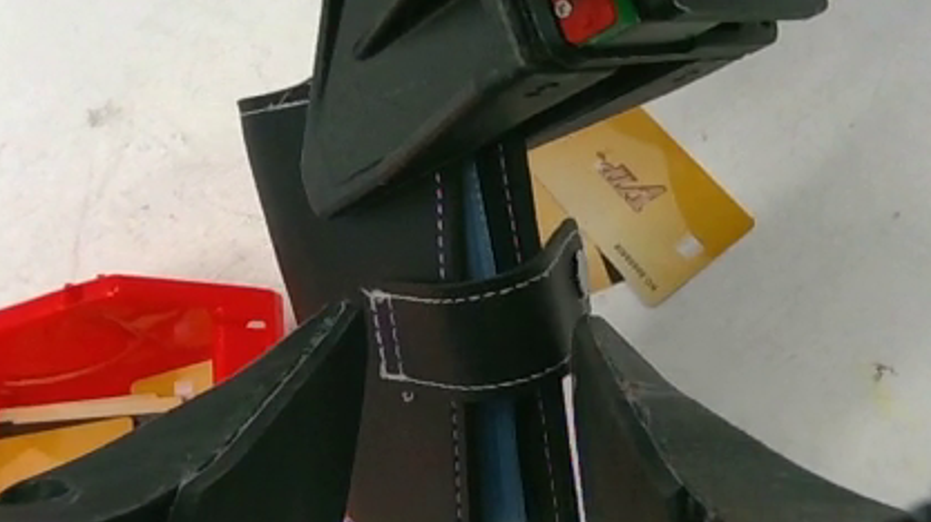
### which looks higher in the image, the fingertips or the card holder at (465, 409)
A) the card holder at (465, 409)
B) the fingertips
B

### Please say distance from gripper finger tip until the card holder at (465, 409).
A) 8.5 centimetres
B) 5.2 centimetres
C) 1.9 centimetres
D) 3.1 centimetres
C

